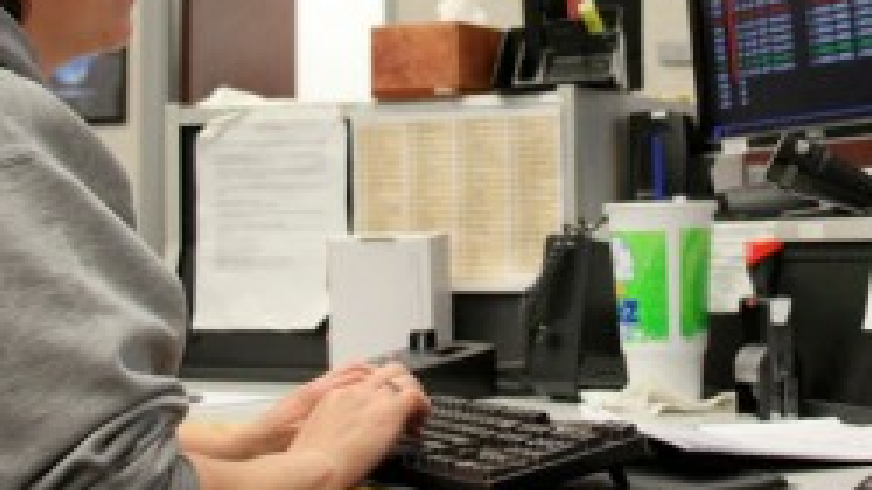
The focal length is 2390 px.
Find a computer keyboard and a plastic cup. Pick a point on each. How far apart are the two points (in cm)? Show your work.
Computer keyboard: pixel (506, 449), depth ≈ 180.0 cm
Plastic cup: pixel (663, 292), depth ≈ 218.6 cm
Difference across the image ≈ 15.7 cm
Depth difference = 218.6 - 180.0 = 38.6 cm
Distance = sqrt(difference across the image^2 + depth difference^2) = sqrt(15.7^2 + 38.6^2) = 41.7 cm
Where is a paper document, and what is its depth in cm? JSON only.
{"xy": [793, 439], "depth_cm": 182.1}
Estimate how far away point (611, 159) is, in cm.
263.9
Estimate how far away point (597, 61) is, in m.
2.60
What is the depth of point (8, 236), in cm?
155.7
